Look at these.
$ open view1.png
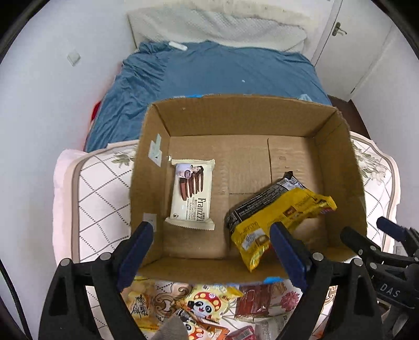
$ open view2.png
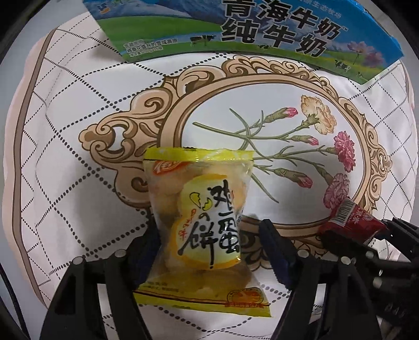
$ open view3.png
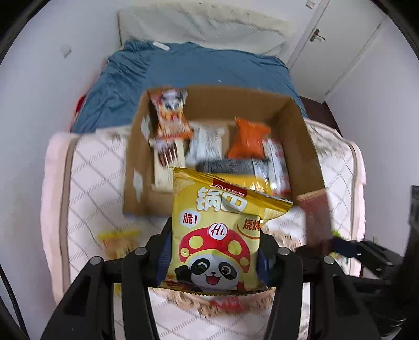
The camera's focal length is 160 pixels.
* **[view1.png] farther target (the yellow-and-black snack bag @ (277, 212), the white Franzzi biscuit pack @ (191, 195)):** The white Franzzi biscuit pack
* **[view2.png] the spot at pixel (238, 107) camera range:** 5.2 inches
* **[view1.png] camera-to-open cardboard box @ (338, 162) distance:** 8.9 inches
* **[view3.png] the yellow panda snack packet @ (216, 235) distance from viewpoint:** 3.6 inches
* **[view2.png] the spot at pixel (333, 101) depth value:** 5.4 inches
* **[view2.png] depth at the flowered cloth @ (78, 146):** 4.2 inches
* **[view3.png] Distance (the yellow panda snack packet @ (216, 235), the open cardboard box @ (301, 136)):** 12.3 inches
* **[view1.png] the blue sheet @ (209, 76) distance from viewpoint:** 33.4 inches
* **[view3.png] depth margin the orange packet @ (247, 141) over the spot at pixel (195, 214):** 9.5 inches
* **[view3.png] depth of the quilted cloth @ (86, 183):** 11.2 inches
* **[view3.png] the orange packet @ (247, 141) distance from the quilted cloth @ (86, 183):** 14.6 inches
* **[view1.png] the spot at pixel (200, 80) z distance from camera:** 32.9 inches
